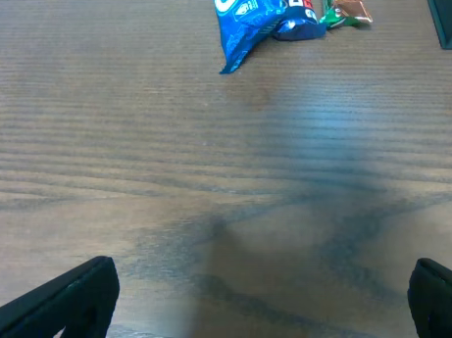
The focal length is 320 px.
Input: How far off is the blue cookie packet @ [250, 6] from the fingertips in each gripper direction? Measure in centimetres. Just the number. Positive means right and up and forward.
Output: (-0.6, +7.3, +14.8)
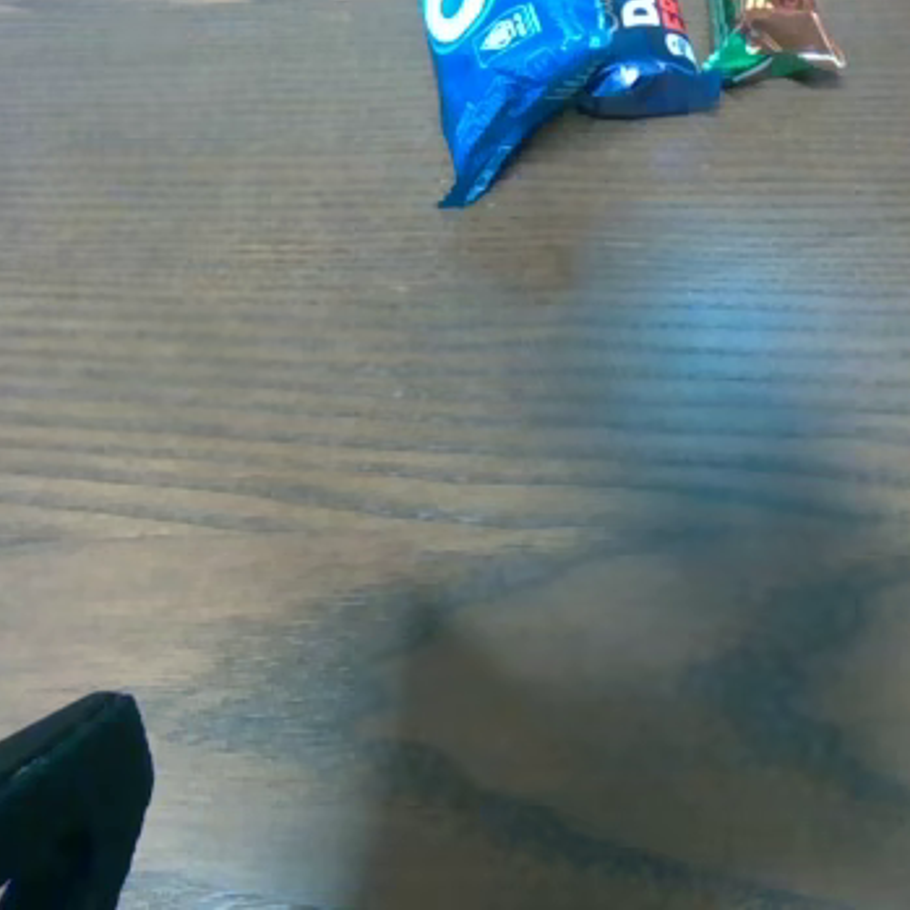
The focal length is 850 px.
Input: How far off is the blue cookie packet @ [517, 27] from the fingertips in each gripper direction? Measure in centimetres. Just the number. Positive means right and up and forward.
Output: (-0.2, +7.3, +14.8)
